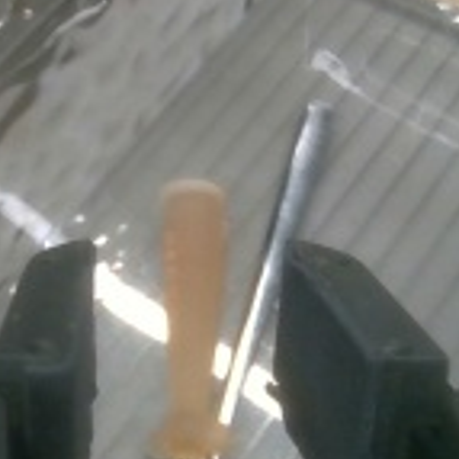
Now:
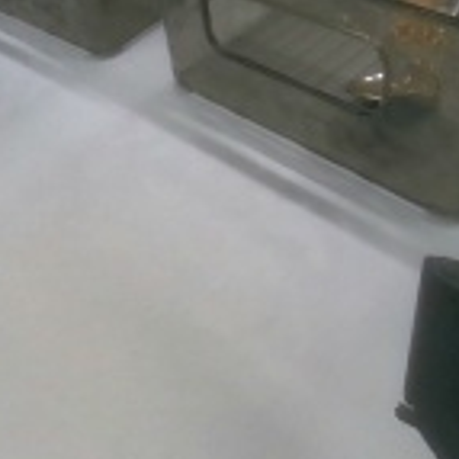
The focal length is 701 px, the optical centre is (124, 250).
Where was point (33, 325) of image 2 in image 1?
out of view
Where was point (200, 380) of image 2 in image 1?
out of view
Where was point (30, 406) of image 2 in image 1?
out of view
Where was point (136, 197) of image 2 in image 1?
out of view
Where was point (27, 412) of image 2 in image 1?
out of view
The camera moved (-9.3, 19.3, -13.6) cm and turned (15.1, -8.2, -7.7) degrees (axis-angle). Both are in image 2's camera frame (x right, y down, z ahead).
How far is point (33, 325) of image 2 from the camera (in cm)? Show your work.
Match in image 1: out of view, so can't triangulate
Depth by eye ≈ 24.7 cm
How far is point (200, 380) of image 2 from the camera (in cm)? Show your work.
Match in image 1: out of view, so can't triangulate
Depth by eye ≈ 21.9 cm
